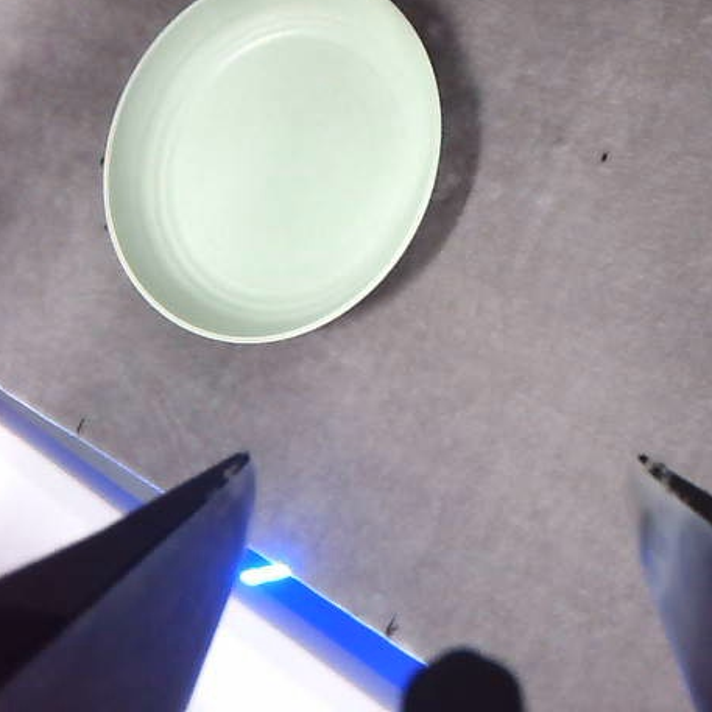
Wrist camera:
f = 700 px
The gripper's remaining advance to be level with the blue strip at <313, 609> is seven inches.
To line up on the blue strip at <313, 609>, the camera view shows the gripper should go down.
The tool-frame vertical offset from the gripper line to the green plate at <273, 151> comes out to one inch up.
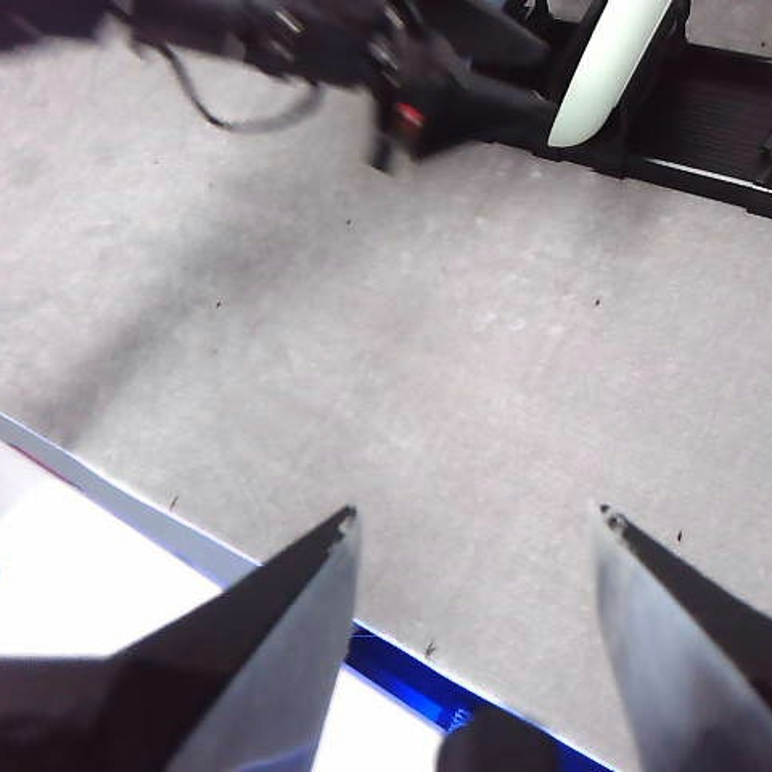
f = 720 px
The gripper's remaining advance to be level with the green plate at <611, 65> is thirteen inches.
To line up on the green plate at <611, 65>, the camera view shows the gripper should go up.
